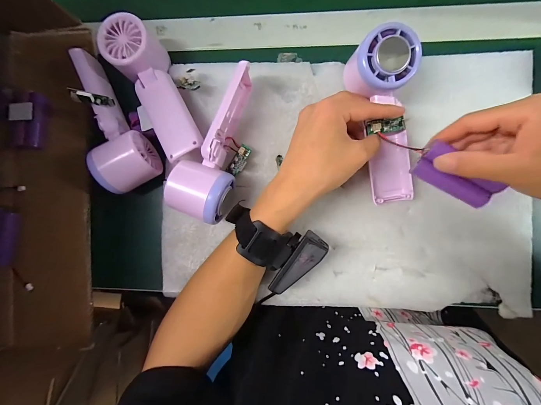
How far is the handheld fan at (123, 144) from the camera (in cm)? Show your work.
Edge pixels: (68, 50), (152, 179)
Actual size ≈ 17.2 cm
Size in the image = sqrt((152 - 68)^2 + (179 - 50)^2) = 154 px
Focal length ≈ 240 px
Depth = focal length * actual size / size in the image = 240 * 17.2 / 154 = 26.8 cm
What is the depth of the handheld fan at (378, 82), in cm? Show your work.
Edge pixels: (386, 23), (376, 204)
Actual size ≈ 19.3 cm
Size in the image = sqrt((386 - 376)^2 + (204 - 23)^2) = 181 px
Depth = focal length * actual size / size in the image = 240 * 19.3 / 181 = 25.6 cm
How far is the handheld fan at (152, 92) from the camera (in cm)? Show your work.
Edge pixels: (110, 15), (196, 148)
Actual size ≈ 17.9 cm
Size in the image = sqrt((196 - 110)^2 + (148 - 15)^2) = 158 px
Depth = focal length * actual size / size in the image = 240 * 17.9 / 158 = 27.2 cm
